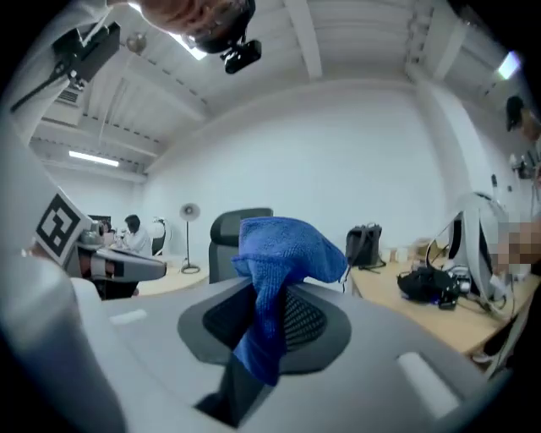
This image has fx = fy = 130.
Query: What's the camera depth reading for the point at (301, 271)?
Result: 93 mm
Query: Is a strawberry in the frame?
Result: Nope
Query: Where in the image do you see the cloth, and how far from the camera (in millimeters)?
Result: (279, 263), 88 mm
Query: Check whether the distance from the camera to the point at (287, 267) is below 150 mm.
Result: Yep
